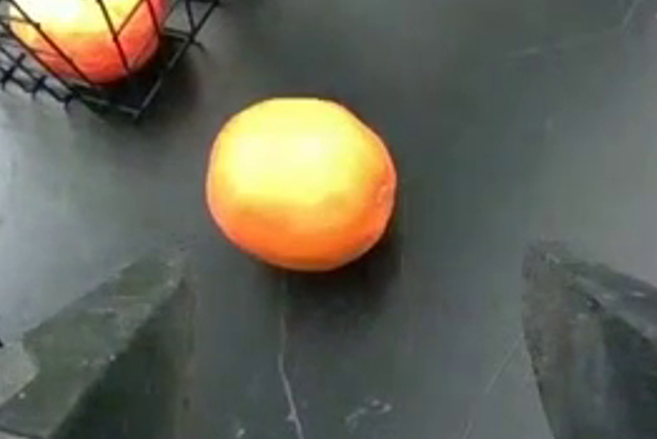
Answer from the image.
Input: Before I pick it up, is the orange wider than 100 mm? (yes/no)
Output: no
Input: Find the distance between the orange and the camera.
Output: It's 308 mm away.
